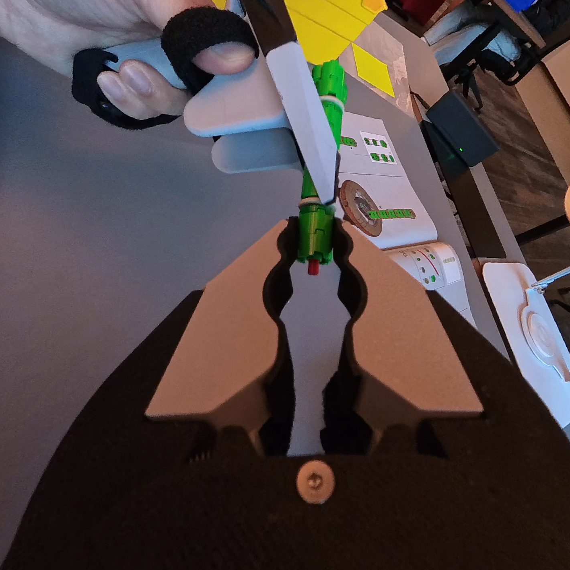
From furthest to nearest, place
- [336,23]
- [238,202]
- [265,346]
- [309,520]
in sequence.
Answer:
[336,23]
[238,202]
[265,346]
[309,520]

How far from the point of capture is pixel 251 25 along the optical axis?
13.3cm

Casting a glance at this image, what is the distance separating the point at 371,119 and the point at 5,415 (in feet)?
1.504

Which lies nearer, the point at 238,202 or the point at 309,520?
the point at 309,520

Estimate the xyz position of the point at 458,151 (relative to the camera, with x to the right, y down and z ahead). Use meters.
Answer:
(0.307, -0.238, 0.521)

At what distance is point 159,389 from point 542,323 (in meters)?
0.548

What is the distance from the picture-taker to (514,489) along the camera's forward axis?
0.052 meters

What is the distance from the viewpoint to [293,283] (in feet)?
0.902

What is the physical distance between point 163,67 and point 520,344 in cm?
49.1

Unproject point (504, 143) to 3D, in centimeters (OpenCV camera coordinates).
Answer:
(216.2, -140.7, 284.3)

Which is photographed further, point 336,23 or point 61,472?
point 336,23

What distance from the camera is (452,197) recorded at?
0.466 meters

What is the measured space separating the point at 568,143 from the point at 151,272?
6.295 metres

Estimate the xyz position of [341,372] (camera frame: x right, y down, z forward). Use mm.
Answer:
(47, 68, 265)

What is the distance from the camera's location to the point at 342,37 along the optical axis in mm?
356

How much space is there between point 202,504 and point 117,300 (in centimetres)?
18.2

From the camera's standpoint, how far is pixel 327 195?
132mm

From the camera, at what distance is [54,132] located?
0.733ft

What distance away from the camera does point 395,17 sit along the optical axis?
2.503 m

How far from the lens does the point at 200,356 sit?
0.263ft

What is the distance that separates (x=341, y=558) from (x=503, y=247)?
0.575 meters

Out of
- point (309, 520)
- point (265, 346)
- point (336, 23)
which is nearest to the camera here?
point (309, 520)
